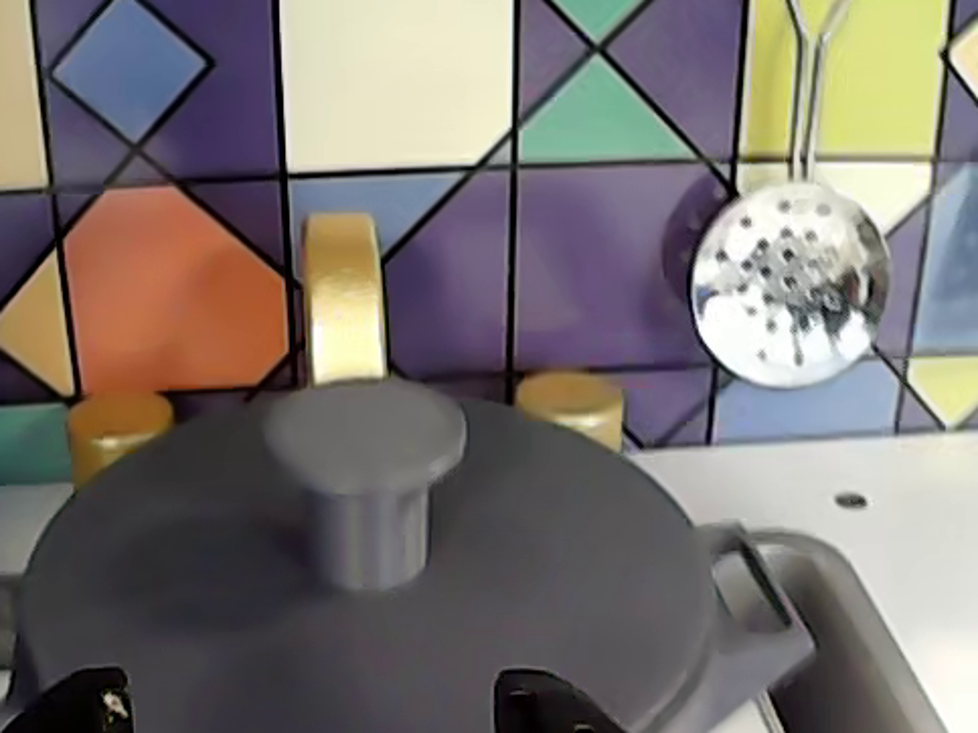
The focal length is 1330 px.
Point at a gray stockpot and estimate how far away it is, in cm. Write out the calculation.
Pixel: (314, 574)
Edge pixels: (19, 660), (800, 660)
Span in the image = 800 - 19 = 781 px
True span ≈ 10.5 cm
Distance = focal length · true span / span in the image = 1330 · 10.5 / 781 = 17.9 cm
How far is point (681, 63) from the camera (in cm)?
30.2
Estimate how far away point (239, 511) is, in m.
0.187
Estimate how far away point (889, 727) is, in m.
0.258
